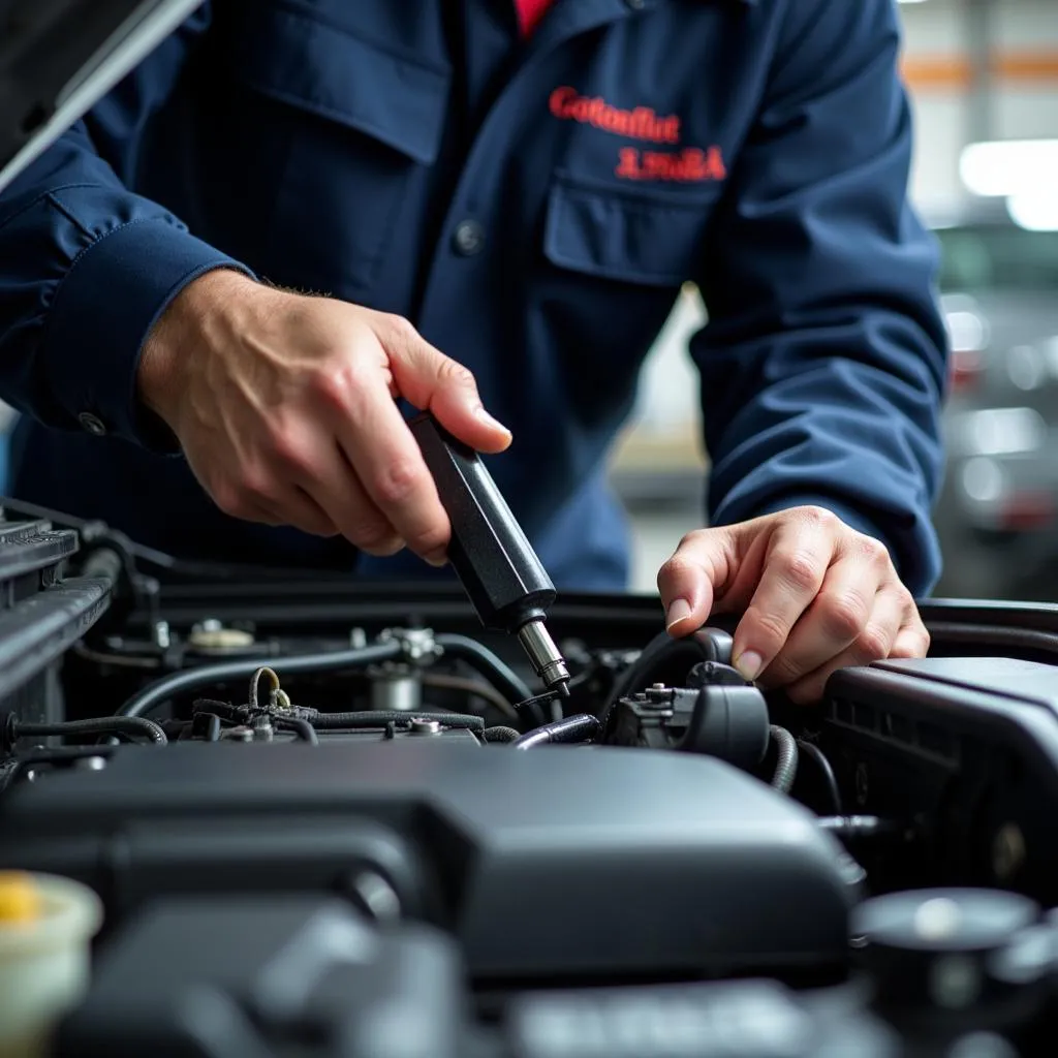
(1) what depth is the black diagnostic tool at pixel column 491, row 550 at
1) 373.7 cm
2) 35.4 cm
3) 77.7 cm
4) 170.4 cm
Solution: 3) 77.7 cm
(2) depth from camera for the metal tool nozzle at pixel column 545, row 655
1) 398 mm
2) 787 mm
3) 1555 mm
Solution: 2) 787 mm
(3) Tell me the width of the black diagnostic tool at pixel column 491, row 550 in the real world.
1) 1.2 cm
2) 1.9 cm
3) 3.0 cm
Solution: 3) 3.0 cm
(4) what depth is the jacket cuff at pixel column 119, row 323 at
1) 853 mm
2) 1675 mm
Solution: 1) 853 mm
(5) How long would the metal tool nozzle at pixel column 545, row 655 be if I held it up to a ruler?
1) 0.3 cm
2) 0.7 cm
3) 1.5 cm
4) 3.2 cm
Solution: 4) 3.2 cm
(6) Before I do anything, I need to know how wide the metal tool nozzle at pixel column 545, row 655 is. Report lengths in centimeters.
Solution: 1.1 cm
